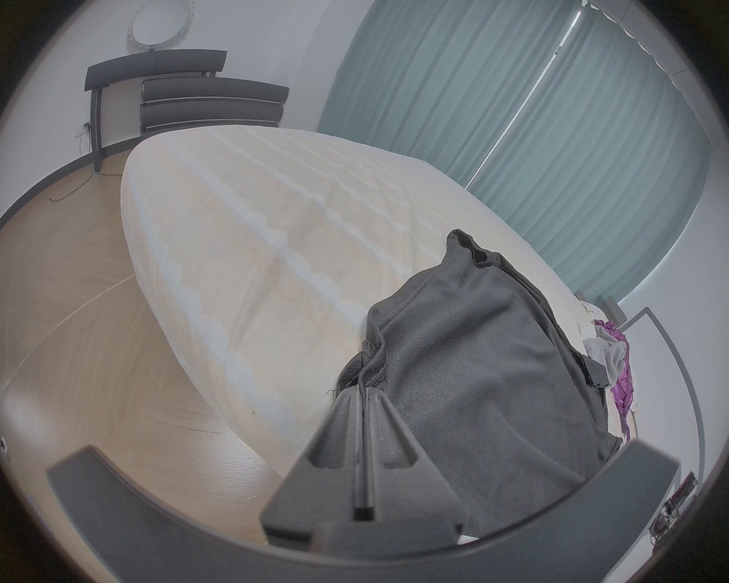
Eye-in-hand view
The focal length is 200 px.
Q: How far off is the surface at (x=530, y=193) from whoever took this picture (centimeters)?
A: About 109.3cm.
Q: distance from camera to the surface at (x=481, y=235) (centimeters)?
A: 42.5cm or so.
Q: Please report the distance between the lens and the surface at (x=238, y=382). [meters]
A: Roughly 0.088m.
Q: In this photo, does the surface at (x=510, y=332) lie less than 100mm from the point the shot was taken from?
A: No.
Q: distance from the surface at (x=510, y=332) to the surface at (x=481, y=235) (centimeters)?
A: I get 32.2cm.
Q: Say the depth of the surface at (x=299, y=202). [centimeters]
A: Somewhere near 18.4cm.
